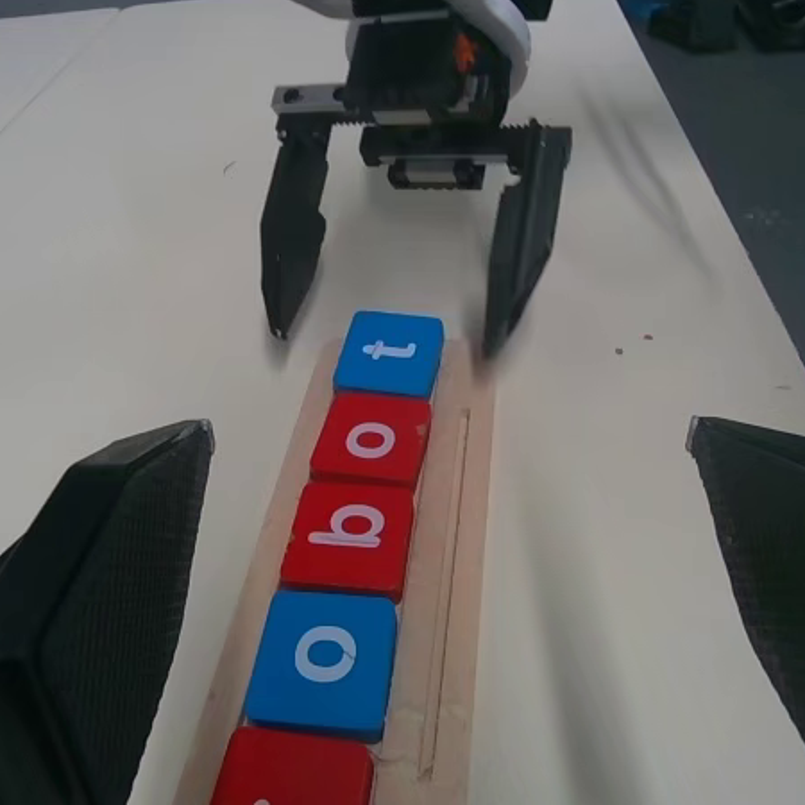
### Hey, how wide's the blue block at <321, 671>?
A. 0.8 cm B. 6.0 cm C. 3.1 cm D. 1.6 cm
C.

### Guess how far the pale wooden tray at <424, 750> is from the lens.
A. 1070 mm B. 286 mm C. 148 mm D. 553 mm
C.

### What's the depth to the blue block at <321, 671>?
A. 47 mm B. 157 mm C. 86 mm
B.

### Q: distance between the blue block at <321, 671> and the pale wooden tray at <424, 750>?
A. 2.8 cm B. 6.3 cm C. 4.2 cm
A.

